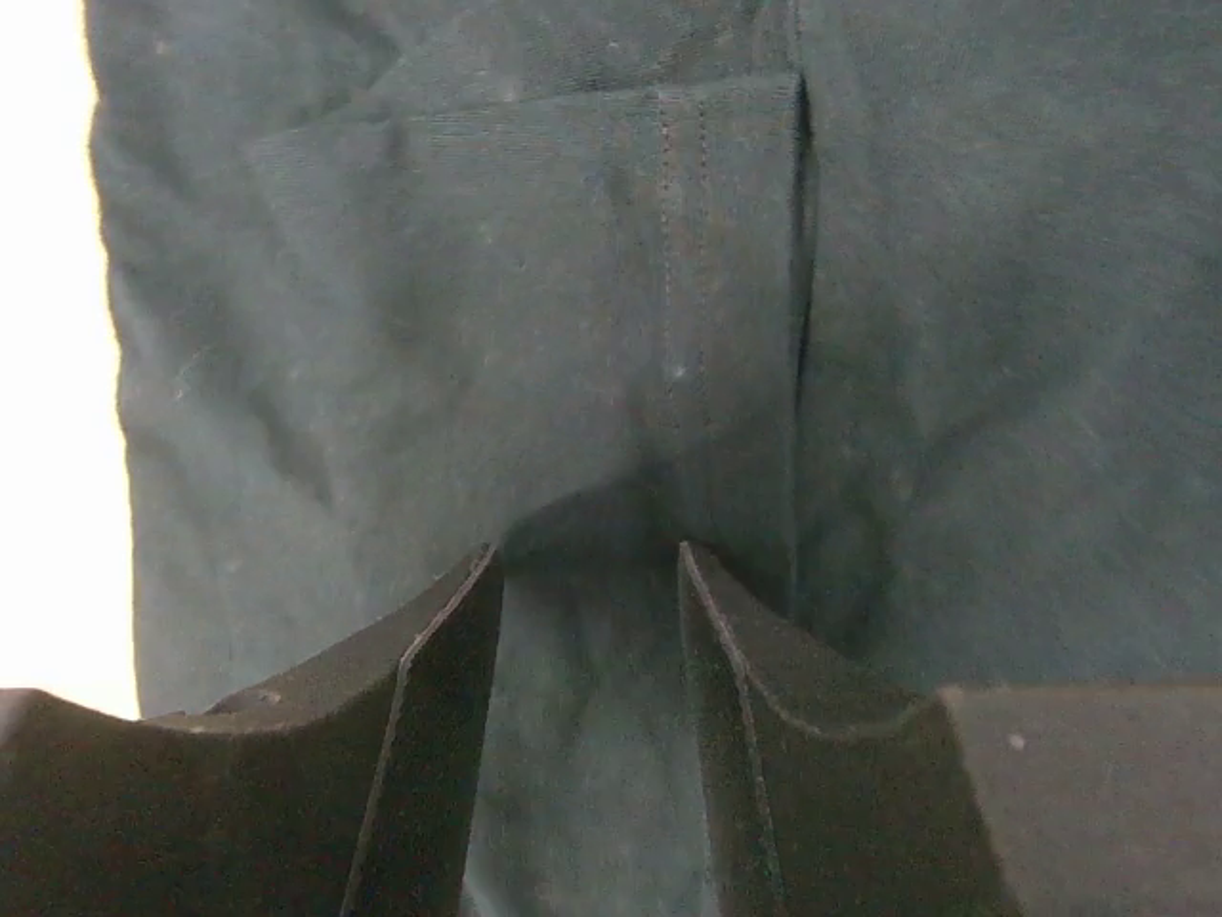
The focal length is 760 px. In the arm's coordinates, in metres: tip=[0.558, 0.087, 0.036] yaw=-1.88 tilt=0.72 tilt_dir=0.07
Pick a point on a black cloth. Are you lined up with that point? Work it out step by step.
Black cloth: pixel (829, 291)
Spot straight below the gripper: (593, 556)
Gap right in the image: about 0.043 m
Gap up in the image: about 0.052 m
Image right, in the arm's axes = (cos(yaw), sin(yaw)) = (cos(-1.88), sin(-1.88)) = (-0.304, -0.953)
Image up, in the arm's axes = (-sin(yaw), cos(yaw)) = (0.953, -0.304)
Move = gap right * image right + gap up * image up = 0.043 * (-0.304, -0.953) + 0.052 * (0.953, -0.304) = (0.036, -0.057) m
Goal = tip + move = (0.558, 0.087) + (0.036, -0.057) = (0.594, 0.030) m
Distance to move = sqrt(0.036^2 + (-0.057)^2) = 0.067 m
Lined up (within 0.02 m)? 0.067 >= 0.02, so no
